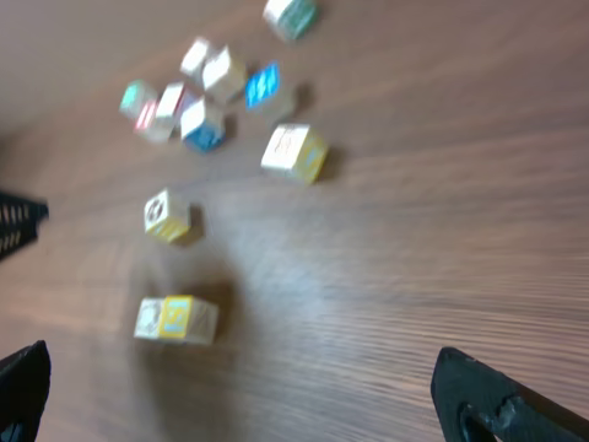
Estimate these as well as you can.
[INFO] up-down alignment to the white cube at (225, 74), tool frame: Up 40 mm
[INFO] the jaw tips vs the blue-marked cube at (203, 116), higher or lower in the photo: Lower
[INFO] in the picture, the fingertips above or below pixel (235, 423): Above
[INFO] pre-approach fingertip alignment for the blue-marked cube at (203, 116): Left 38 mm, up 5 mm
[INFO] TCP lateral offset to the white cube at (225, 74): Left 18 mm
